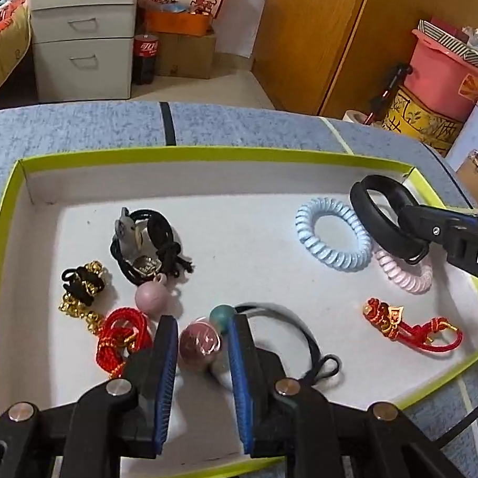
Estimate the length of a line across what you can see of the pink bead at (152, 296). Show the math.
Actual size: about 1.5 cm
Endpoints: (135, 301), (168, 293)
Size in pixels = sqrt((168 - 135)^2 + (301 - 293)^2) = 34 px
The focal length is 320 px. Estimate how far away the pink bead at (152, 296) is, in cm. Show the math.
Depth = focal length * actual size / size in pixels = 320 * 1.5 / 34 = 14.1 cm
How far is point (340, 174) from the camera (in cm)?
20.2
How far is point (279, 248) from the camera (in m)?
0.177
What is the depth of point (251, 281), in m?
0.160
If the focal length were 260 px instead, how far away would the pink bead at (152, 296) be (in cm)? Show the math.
Depth = focal length * actual size / size in pixels = 260 * 1.5 / 34 = 11.5 cm
